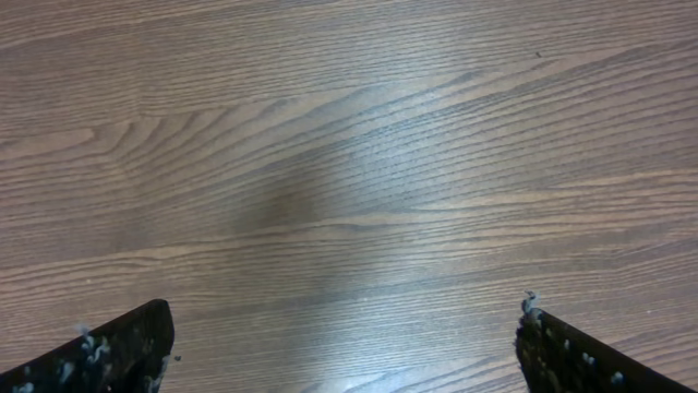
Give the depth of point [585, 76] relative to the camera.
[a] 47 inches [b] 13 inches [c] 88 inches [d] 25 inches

[b] 13 inches

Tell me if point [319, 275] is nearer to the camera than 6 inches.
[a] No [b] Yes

[a] No

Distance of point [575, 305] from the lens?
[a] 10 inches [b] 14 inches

[b] 14 inches

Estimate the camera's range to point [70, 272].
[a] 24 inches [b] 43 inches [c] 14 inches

[c] 14 inches

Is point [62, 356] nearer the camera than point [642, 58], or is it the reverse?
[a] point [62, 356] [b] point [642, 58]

[a] point [62, 356]

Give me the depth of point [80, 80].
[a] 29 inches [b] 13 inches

[b] 13 inches

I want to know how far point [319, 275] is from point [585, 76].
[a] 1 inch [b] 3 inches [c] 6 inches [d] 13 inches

[d] 13 inches

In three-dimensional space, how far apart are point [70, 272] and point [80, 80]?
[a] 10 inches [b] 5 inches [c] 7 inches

[c] 7 inches

